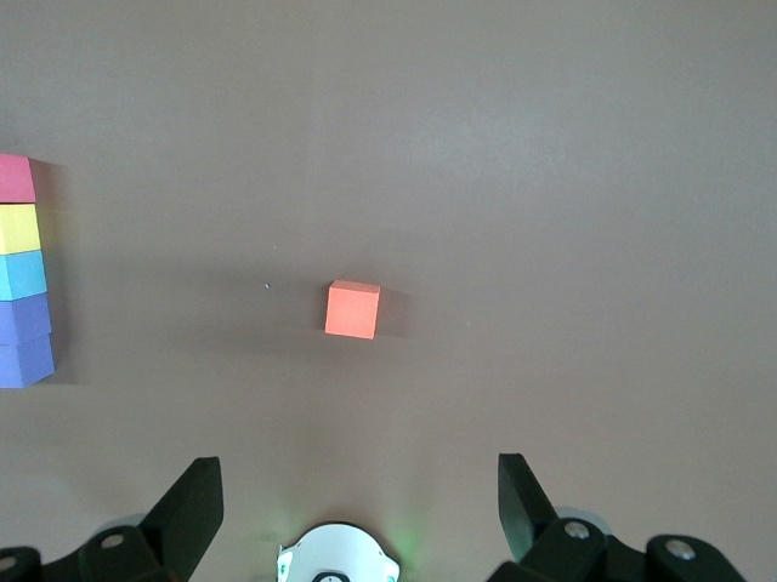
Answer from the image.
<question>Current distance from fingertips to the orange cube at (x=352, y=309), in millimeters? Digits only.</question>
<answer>431</answer>
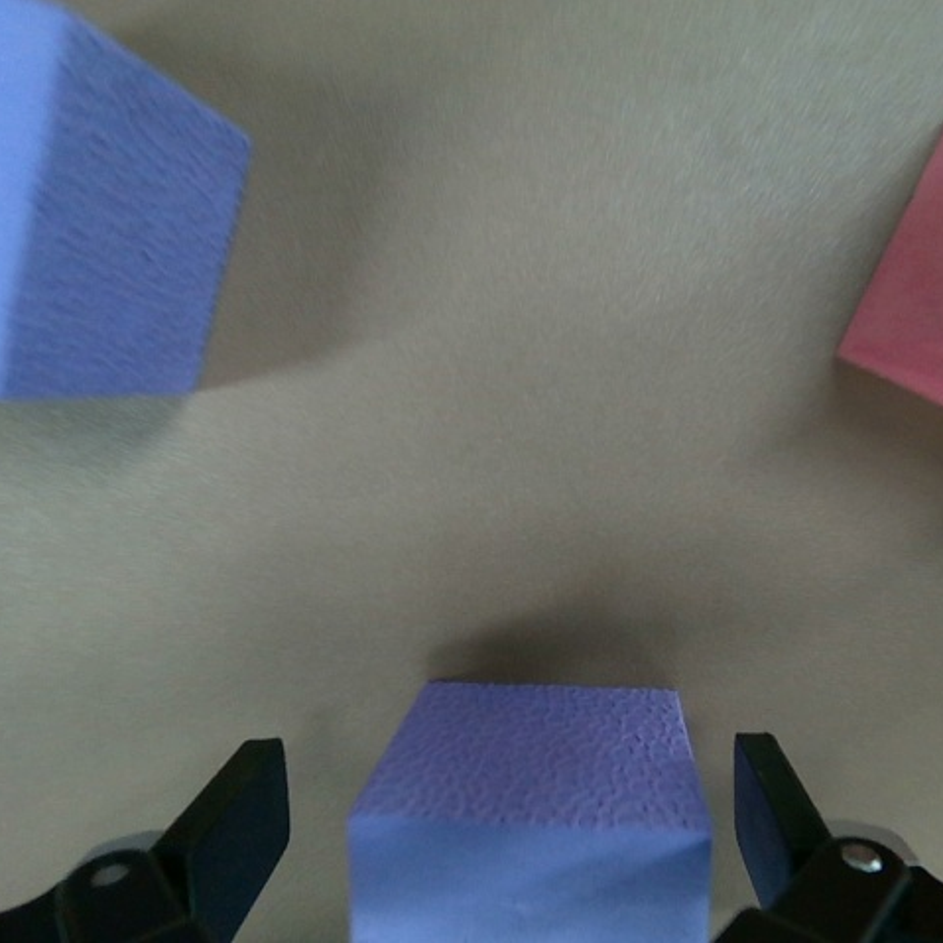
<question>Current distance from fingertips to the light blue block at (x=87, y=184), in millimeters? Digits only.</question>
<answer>133</answer>
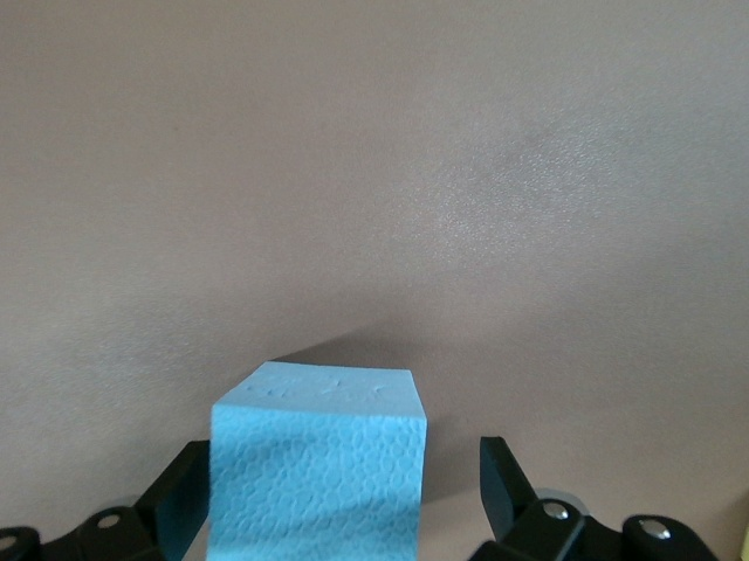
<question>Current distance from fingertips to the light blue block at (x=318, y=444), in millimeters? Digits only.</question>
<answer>46</answer>
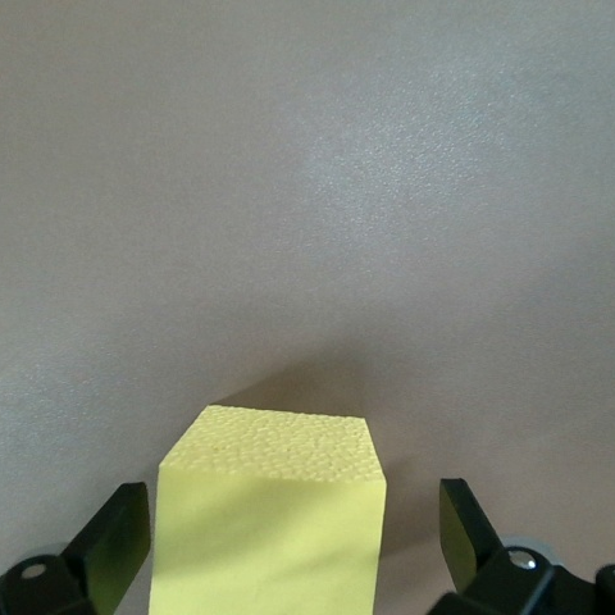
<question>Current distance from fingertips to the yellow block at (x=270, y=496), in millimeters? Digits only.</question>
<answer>42</answer>
